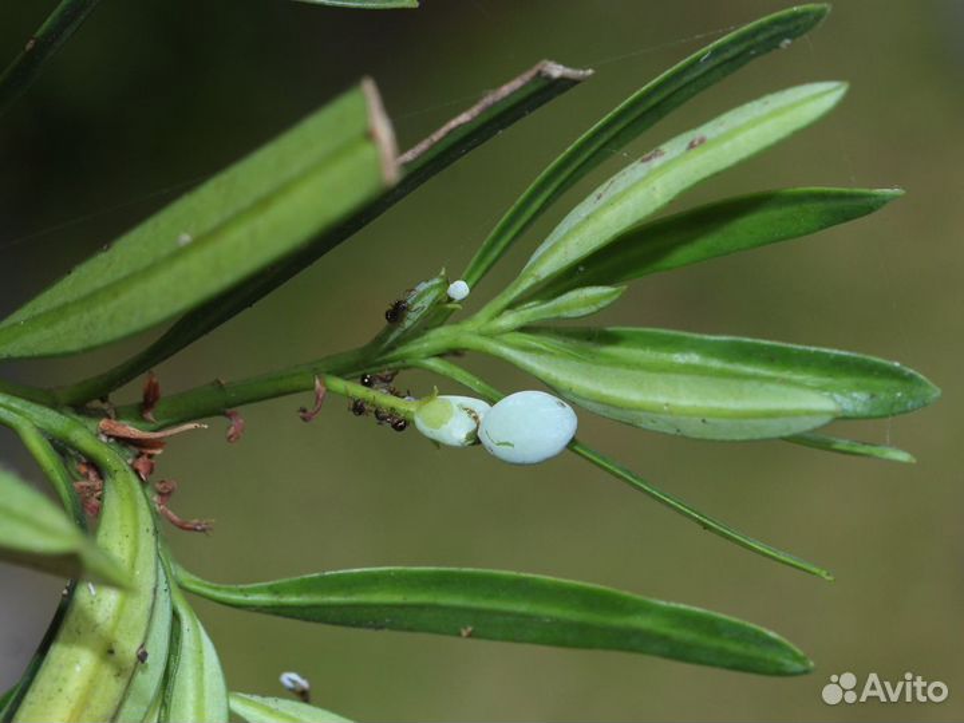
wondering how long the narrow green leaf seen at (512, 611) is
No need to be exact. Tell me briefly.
Probably 59 millimeters.

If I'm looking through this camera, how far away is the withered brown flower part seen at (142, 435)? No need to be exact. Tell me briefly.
Looks like 130 millimeters.

